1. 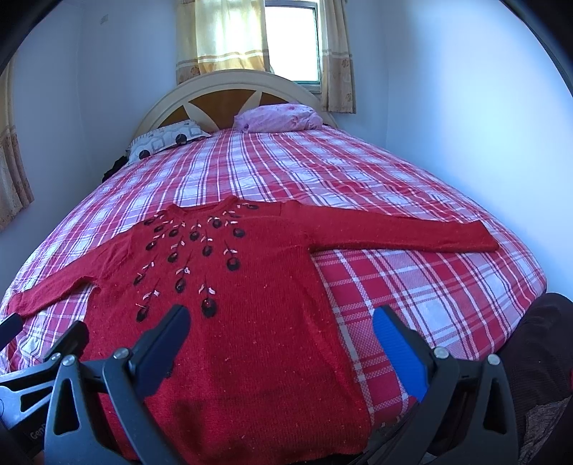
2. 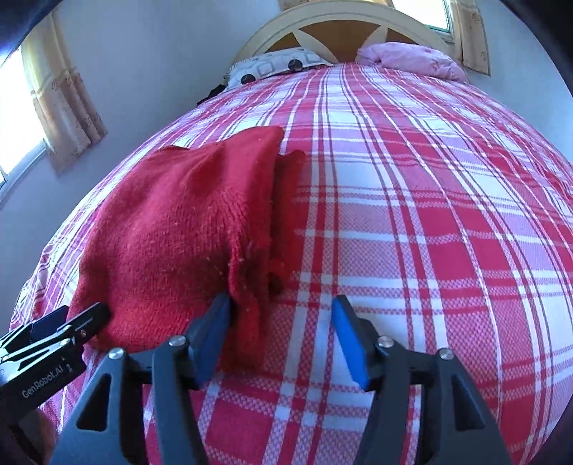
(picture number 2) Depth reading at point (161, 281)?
11.6 cm
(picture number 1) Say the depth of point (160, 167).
77.2 cm
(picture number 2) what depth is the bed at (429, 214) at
12.9 cm
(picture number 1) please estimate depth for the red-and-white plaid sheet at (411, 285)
22.8 cm
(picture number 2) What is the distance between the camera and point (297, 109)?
33.7 cm
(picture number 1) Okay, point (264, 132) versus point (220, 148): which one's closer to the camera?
point (220, 148)
